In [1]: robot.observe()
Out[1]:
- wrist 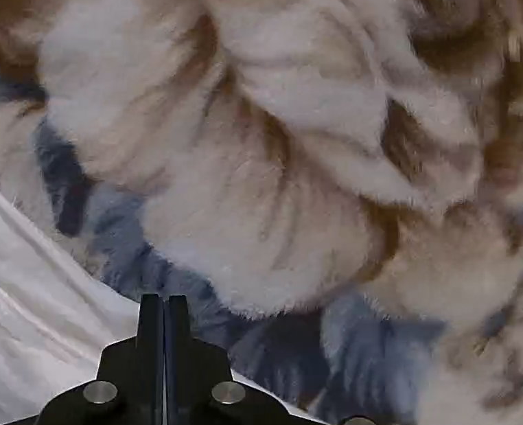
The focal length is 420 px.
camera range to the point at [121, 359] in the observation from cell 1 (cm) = 8.2
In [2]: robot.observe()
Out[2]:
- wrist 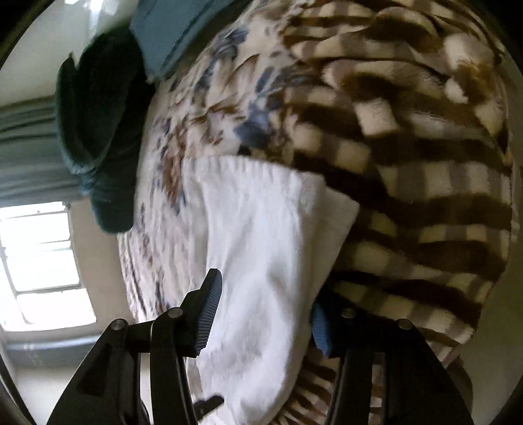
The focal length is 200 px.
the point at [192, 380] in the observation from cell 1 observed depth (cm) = 7.9
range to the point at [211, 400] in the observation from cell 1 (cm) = 7.2
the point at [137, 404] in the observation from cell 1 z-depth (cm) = 7.0
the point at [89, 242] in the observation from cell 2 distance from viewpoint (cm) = 159.7
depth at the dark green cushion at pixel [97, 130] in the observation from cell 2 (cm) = 44.5
